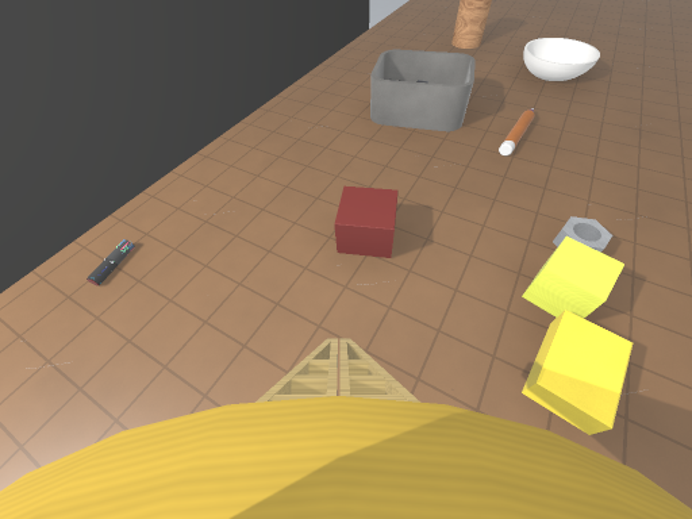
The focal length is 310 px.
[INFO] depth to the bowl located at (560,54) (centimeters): 46.6
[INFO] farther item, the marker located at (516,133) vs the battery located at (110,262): marker
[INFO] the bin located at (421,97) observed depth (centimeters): 35.8
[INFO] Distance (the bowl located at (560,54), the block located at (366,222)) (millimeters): 464
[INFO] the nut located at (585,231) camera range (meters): 0.266
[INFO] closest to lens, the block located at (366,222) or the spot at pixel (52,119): block located at (366,222)
